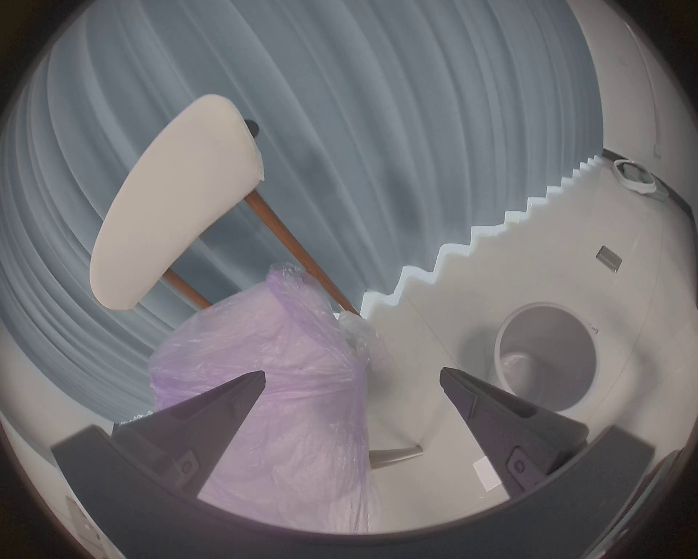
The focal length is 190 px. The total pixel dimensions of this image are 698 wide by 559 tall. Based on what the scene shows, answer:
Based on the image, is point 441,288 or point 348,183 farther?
point 441,288

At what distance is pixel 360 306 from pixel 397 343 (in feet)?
0.712

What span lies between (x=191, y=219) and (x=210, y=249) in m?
0.239

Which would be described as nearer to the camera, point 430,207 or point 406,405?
point 406,405

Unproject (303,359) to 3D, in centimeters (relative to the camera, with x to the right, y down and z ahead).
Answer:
(-5.1, 9.0, 20.3)

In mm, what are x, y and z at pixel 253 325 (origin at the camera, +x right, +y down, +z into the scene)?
(-131, 64, 241)

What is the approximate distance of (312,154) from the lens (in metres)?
0.398

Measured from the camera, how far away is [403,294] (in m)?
0.768

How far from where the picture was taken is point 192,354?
0.685 feet

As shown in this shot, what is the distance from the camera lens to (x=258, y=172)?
0.210 metres

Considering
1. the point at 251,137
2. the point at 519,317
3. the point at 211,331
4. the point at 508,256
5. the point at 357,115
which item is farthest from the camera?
the point at 508,256

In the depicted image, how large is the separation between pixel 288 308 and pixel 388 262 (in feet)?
1.641

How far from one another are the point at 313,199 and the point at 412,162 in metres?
0.303

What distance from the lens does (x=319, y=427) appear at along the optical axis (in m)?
0.149

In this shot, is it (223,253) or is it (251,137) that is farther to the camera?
(223,253)

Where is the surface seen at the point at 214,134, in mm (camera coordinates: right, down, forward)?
(-159, -174, 159)

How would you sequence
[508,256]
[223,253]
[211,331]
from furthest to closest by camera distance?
[508,256] → [223,253] → [211,331]

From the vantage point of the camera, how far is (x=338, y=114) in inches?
15.73

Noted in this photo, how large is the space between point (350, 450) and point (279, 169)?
1.829 feet

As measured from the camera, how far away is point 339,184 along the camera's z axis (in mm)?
445

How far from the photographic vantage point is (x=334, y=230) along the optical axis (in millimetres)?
601

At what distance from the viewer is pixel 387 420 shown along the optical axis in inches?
18.76

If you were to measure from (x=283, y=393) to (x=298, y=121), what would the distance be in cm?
50.4
